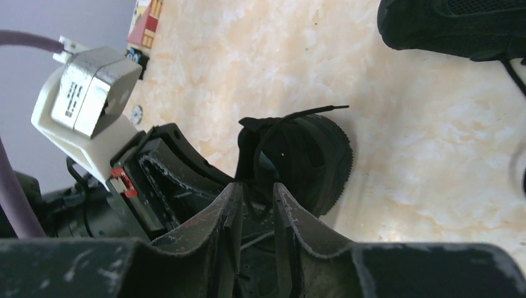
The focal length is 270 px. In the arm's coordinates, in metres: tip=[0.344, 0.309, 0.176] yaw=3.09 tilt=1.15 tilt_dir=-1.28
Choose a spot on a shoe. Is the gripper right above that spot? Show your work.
Shoe: at (294, 148)
Where the gripper would land: (349, 192)
Error right in the picture ≈ -0.013 m
Error up in the picture ≈ 0.033 m
Picture right, in the arm's axes = (cos(yaw), sin(yaw)) = (cos(3.09), sin(3.09)) = (-0.999, 0.052)
Picture up, in the arm's axes = (-sin(yaw), cos(yaw)) = (-0.052, -0.999)
Move = error right × picture right + error up × picture up = -0.013 × (-0.999, 0.052) + 0.033 × (-0.052, -0.999) = (0.011, -0.034) m
Goal = tip + move = (0.344, 0.309) + (0.011, -0.034) = (0.355, 0.275) m
Distance to move = √(0.011² + (-0.034)²) = 0.036 m
Lined up (within 0.02 m)? 0.036 ≥ 0.02, so no
